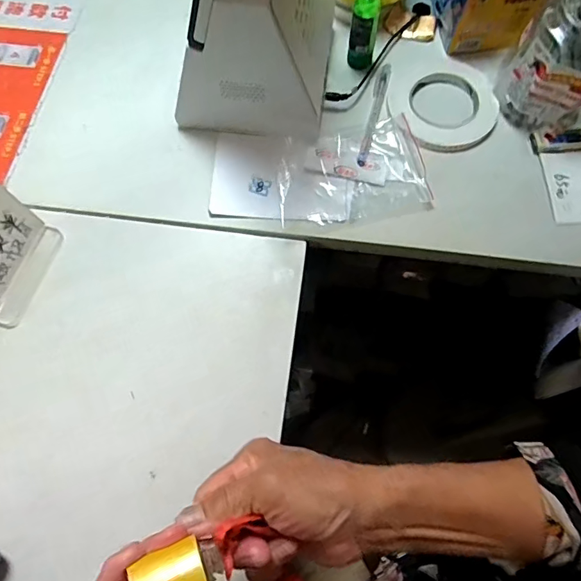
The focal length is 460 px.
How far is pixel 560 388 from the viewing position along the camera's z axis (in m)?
0.608

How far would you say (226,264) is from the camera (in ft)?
1.571

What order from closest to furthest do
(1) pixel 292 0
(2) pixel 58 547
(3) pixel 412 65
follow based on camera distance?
(2) pixel 58 547 → (1) pixel 292 0 → (3) pixel 412 65

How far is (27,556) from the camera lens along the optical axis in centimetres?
37.5

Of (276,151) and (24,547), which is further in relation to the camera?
(276,151)

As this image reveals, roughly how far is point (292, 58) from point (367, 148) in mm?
131

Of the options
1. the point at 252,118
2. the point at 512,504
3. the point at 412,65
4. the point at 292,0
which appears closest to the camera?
the point at 512,504

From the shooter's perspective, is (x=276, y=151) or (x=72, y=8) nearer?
(x=276, y=151)

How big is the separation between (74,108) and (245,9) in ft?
0.883

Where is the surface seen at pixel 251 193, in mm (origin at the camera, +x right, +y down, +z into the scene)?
(-42, -105, 497)

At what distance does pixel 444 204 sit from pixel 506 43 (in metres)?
0.225

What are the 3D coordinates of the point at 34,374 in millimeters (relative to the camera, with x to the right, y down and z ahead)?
(-242, 80, 432)

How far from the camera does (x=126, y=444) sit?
0.411 metres

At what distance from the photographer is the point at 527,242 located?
50.3 centimetres

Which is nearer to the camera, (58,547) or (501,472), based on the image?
(501,472)

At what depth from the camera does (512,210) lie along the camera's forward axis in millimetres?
505

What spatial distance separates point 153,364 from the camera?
44.3cm

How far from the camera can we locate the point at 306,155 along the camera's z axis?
504 mm

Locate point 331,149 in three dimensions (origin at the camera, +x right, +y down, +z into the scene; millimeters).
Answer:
(45, -156, 502)

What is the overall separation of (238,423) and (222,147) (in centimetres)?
29.8

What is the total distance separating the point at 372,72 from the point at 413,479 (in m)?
0.481

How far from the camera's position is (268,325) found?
1.490ft

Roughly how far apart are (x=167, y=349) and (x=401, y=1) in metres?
0.518
